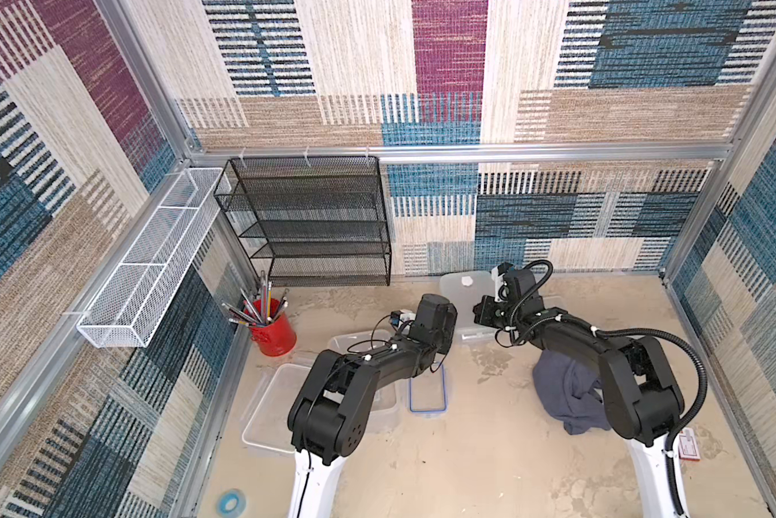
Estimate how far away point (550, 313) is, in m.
0.809
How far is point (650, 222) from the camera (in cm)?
113.8
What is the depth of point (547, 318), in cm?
79.3
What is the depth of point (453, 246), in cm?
119.3
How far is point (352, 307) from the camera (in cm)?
116.7
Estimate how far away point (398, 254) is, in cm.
120.6
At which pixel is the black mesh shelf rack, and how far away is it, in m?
(309, 217), 1.108 m
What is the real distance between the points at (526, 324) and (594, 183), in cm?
46.2
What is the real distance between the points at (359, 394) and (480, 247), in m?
0.711
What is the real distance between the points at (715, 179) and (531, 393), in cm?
65.6
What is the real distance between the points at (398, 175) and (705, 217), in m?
0.770
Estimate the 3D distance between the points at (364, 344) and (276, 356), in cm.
41.2
